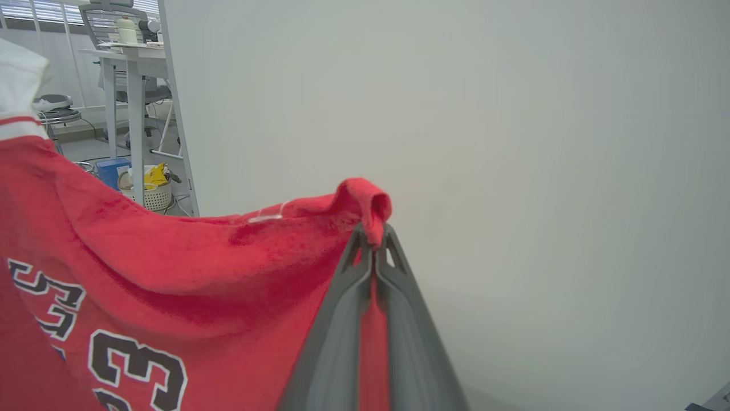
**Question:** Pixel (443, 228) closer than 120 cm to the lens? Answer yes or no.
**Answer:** yes

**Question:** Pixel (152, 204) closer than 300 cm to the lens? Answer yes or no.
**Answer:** yes

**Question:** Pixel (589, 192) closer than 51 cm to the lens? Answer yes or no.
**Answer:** yes

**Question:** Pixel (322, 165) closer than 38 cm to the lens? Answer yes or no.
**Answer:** no

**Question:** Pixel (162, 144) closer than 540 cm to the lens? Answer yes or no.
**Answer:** yes

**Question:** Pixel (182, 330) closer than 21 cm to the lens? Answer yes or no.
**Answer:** yes

